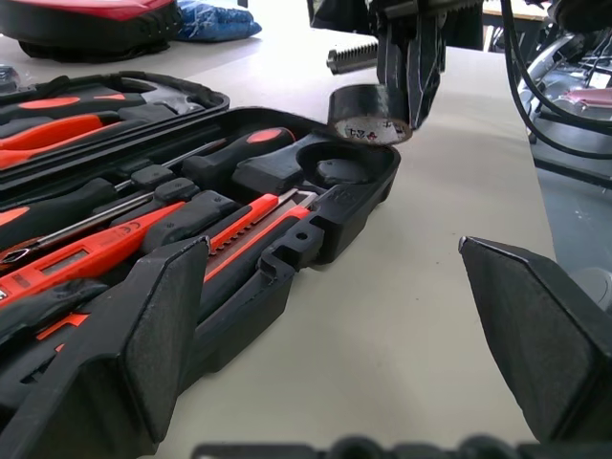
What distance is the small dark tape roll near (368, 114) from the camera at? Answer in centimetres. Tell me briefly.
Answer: I'd estimate 19.6 cm.
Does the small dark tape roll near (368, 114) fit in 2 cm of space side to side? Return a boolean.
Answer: false
